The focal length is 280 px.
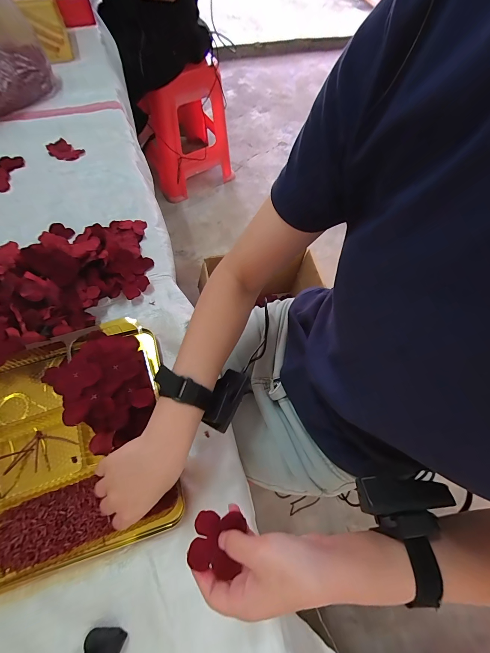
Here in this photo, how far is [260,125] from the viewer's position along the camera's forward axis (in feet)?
5.569

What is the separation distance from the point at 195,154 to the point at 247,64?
127.0 cm

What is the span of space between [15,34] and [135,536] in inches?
40.77

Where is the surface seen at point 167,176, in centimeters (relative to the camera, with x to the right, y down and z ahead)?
(-38.3, -74.7, 136.8)

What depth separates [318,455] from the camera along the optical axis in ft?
1.200

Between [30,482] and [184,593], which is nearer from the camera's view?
[184,593]

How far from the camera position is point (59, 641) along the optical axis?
0.283 meters

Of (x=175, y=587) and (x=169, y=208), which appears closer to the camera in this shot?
(x=175, y=587)

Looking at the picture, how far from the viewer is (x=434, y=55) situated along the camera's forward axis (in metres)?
0.134

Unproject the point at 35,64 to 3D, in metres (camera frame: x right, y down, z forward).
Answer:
(-0.483, -0.603, 0.635)

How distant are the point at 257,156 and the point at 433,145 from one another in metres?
1.672

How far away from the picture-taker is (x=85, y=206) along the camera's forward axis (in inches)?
20.97

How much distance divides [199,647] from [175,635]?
2.8cm

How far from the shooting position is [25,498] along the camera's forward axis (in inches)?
12.94

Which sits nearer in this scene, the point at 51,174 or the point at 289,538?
the point at 289,538

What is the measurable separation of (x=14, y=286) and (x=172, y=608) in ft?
1.409

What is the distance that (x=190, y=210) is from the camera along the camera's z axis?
1381 mm

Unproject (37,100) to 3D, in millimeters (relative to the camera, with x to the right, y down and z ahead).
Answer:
(-491, -536, 653)

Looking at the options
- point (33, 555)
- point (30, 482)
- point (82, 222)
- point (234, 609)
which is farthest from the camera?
point (82, 222)

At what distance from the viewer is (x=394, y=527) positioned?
22.1 centimetres

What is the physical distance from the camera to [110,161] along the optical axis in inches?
22.64

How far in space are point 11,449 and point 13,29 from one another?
885 mm

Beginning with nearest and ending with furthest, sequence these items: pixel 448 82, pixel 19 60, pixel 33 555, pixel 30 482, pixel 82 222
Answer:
pixel 448 82, pixel 33 555, pixel 30 482, pixel 82 222, pixel 19 60
